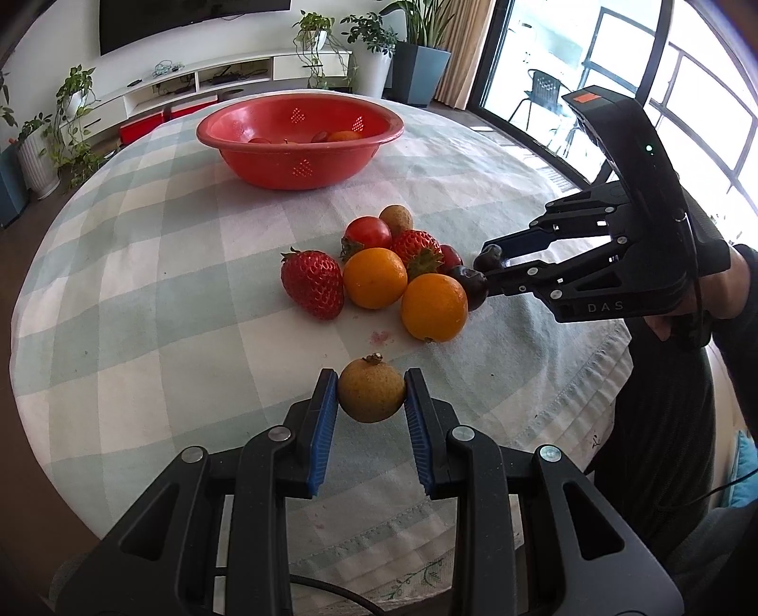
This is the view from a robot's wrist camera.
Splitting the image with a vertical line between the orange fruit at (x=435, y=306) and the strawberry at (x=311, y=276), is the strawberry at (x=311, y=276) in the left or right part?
Left.

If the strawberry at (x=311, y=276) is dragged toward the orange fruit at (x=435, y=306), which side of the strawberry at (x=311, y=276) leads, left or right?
Right.

